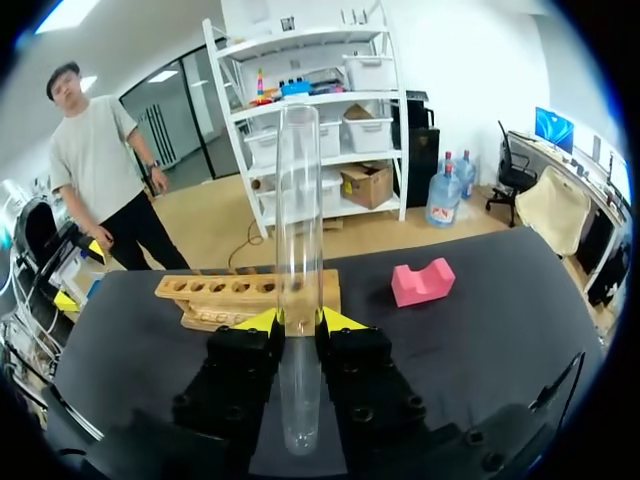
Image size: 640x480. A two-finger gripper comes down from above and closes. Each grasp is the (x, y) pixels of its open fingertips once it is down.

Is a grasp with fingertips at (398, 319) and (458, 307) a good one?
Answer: No

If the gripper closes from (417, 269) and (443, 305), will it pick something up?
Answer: Yes

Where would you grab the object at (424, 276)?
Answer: [[410, 267], [428, 312]]

